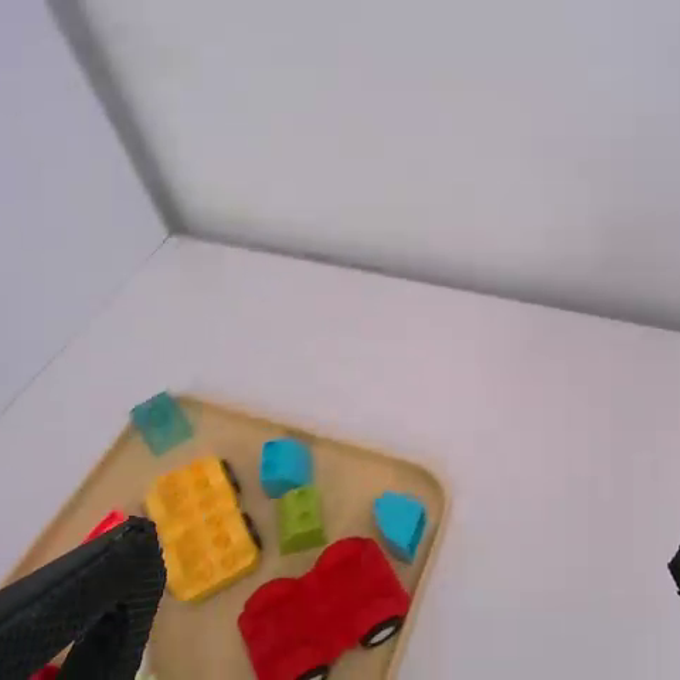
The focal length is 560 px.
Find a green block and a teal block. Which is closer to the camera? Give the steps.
Green block: pixel (303, 520), depth ≈ 36.3 cm
Teal block: pixel (163, 422), depth ≈ 43.1 cm
Comparison: 36.3 < 43.1
Closer: green block
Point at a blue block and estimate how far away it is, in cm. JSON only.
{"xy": [286, 465], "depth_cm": 39.0}
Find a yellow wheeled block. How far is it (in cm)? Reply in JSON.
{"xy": [197, 526], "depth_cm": 36.8}
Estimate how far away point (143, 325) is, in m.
0.53
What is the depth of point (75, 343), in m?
0.52
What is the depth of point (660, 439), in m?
0.41
